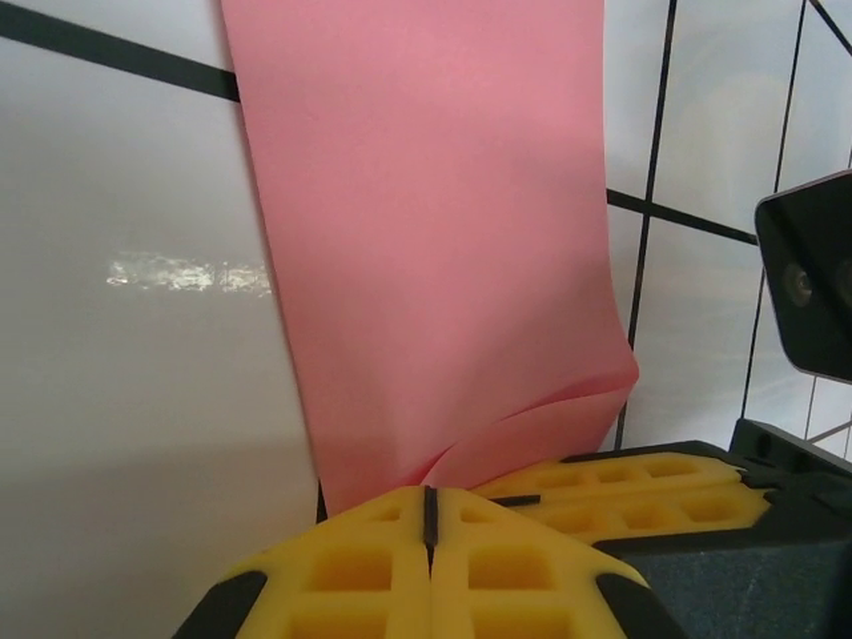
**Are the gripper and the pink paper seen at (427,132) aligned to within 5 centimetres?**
no

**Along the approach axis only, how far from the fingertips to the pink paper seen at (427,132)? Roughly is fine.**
approx. 0.04 metres

